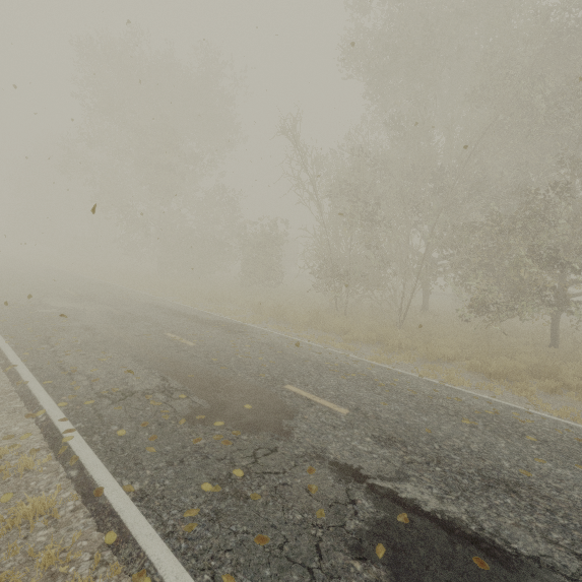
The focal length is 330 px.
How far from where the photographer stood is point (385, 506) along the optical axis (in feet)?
12.3

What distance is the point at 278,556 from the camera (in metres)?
3.08

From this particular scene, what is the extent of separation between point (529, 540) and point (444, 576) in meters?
1.19

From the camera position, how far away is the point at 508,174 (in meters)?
16.2

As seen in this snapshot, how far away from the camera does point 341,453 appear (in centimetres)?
468

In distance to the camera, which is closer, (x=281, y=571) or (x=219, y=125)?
(x=281, y=571)

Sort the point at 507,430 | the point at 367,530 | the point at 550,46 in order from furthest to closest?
the point at 550,46 > the point at 507,430 > the point at 367,530

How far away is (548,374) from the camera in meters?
9.47

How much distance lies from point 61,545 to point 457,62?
75.0ft

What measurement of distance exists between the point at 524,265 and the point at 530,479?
29.1ft

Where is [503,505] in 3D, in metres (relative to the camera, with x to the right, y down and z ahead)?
(2.54, 2.56, 3.91)

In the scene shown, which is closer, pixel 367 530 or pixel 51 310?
pixel 367 530

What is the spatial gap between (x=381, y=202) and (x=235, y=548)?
16048mm

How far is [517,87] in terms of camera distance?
39.5ft

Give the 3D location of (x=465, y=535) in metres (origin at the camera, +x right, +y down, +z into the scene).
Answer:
(1.83, 2.56, 3.43)

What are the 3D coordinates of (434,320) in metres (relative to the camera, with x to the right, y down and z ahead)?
(7.75, 1.60, 17.60)

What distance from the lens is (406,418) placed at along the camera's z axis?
19.3 feet

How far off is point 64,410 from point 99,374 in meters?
1.46

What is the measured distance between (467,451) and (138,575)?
180 inches

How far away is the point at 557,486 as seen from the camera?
4371 mm

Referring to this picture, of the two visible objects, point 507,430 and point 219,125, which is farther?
point 219,125

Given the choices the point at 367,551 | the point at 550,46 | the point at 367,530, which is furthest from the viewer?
the point at 550,46

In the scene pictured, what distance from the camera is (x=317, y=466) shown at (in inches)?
171
